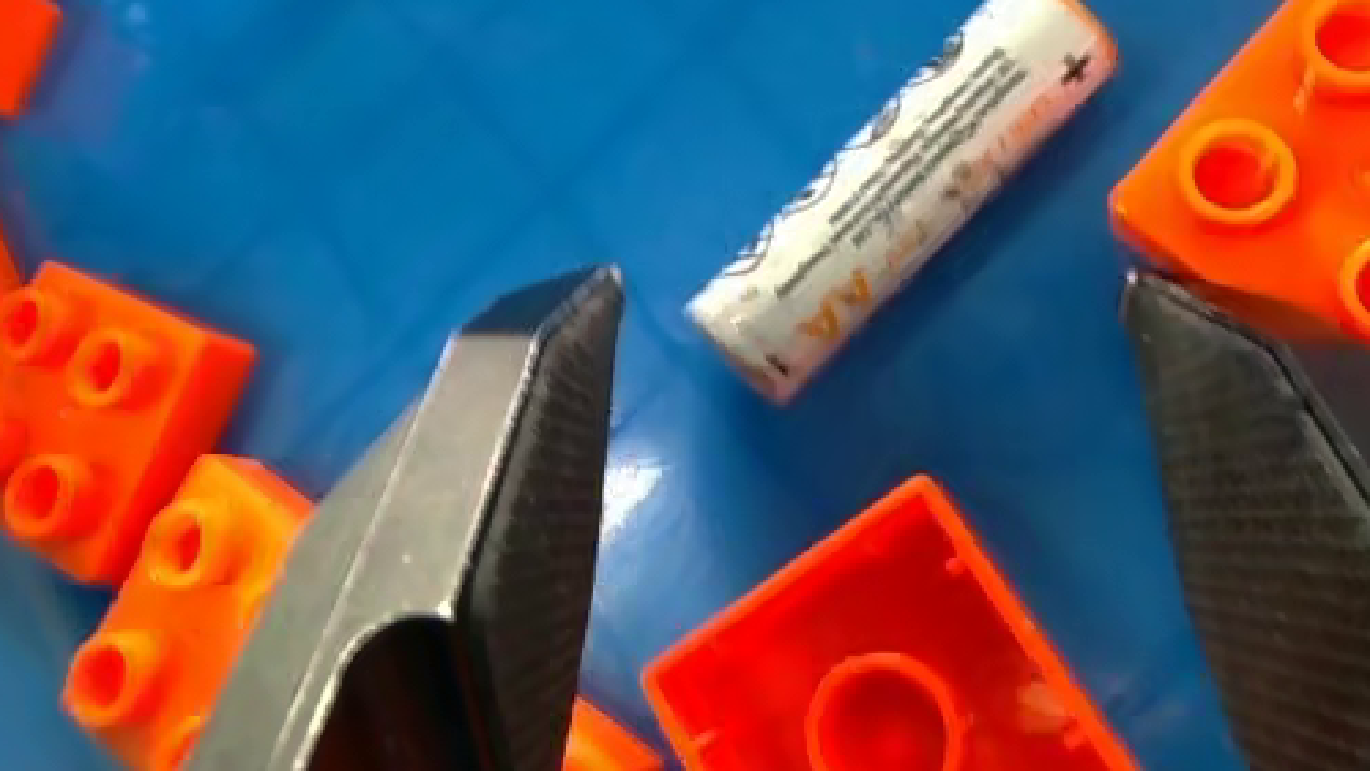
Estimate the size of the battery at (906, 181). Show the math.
Real span ≈ 5.3 cm
Edge pixels: (731, 359), (1081, 5)
Apparent span = √((1081 − 731)² + (359 − 5)²) = 498 px
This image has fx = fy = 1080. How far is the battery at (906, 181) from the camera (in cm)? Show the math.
Depth = focal length × real span / apparent span = 1080 × 5.3 / 498 = 11.5 cm
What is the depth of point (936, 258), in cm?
12.3
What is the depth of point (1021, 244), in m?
0.121
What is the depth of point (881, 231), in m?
0.114
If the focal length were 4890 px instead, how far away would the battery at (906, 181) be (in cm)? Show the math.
Depth = focal length × real span / apparent span = 4890 × 5.3 / 498 = 52.0 cm
